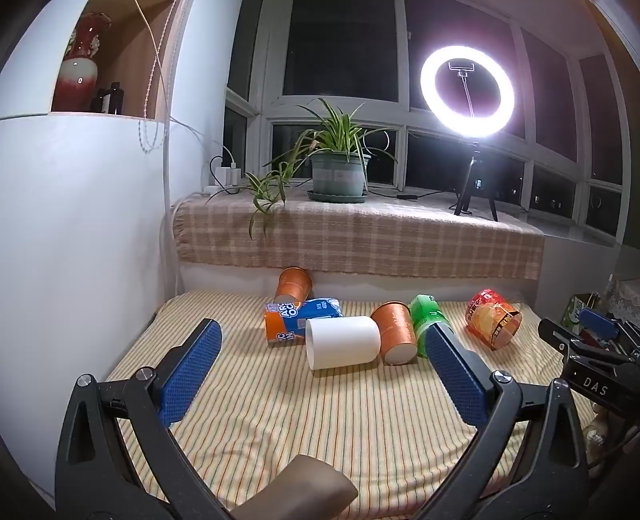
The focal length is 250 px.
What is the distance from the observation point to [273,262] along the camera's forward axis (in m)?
0.501

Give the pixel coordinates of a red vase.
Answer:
[80, 66]

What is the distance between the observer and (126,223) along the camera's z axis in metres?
0.351

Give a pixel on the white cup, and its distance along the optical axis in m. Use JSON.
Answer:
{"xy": [342, 341], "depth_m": 0.301}

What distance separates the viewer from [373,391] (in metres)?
0.285

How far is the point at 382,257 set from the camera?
19.11 inches

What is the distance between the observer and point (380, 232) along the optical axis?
1.541 ft

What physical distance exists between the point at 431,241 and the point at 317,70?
3.486 feet

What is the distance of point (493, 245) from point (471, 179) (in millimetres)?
168

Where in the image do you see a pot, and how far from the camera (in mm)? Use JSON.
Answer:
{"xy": [339, 176], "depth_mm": 532}

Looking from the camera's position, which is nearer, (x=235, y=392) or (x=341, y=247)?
(x=235, y=392)

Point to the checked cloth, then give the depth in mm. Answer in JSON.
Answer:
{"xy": [360, 240], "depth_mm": 478}

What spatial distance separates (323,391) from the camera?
0.284 m

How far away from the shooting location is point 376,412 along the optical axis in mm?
250

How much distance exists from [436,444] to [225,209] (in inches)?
20.81

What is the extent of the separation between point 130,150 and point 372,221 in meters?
0.491

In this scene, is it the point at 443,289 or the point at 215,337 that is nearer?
the point at 215,337

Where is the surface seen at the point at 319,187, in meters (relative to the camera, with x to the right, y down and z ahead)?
(-0.003, -0.152, 0.562)

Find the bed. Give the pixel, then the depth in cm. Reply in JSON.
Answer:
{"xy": [320, 420], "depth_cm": 23.8}

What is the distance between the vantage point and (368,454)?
19.2cm

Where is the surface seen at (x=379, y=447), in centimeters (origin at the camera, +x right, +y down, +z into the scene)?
(6.4, 21.1, 20.0)

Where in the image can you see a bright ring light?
[467, 92]

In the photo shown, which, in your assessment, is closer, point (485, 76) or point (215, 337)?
point (215, 337)
